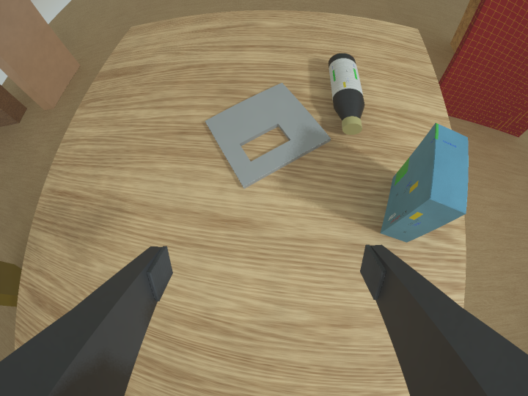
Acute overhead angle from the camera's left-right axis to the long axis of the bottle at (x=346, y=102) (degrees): 86
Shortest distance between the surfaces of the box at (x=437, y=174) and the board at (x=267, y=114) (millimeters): 110
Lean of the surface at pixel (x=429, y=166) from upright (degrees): 0
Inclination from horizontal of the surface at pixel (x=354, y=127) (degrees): 90
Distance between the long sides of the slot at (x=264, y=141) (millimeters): 37
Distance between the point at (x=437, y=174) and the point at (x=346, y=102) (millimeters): 197
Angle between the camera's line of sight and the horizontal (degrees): 69
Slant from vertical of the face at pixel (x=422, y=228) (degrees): 0
